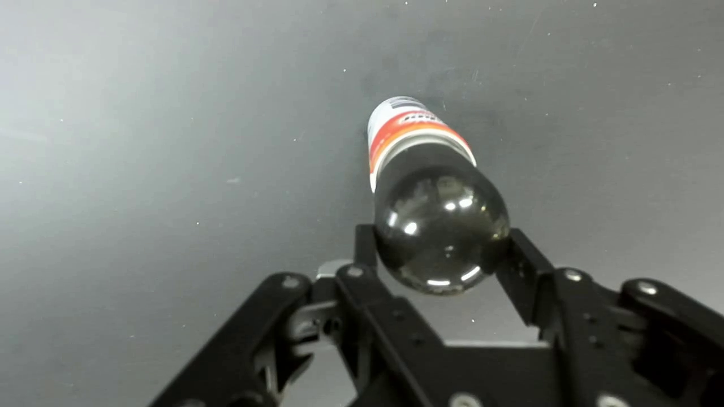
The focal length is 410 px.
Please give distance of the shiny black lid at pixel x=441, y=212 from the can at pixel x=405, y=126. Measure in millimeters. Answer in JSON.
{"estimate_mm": 78}
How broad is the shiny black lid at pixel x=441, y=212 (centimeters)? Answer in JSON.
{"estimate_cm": 4.9}
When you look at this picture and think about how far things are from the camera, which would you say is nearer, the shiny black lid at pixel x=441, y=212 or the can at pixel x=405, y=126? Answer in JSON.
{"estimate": "shiny black lid"}
